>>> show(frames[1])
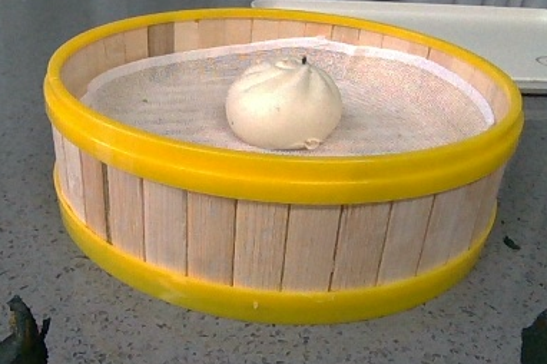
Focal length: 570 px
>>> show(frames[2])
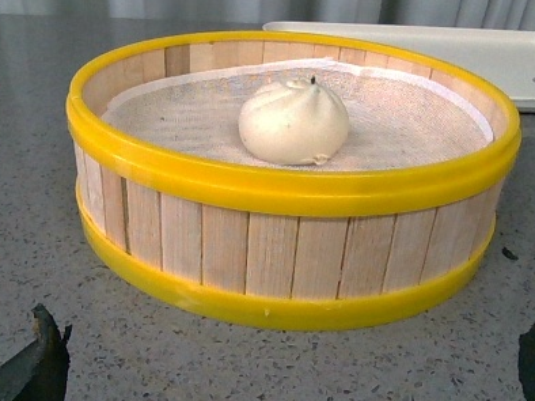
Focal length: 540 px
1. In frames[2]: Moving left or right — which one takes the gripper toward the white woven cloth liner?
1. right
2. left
1
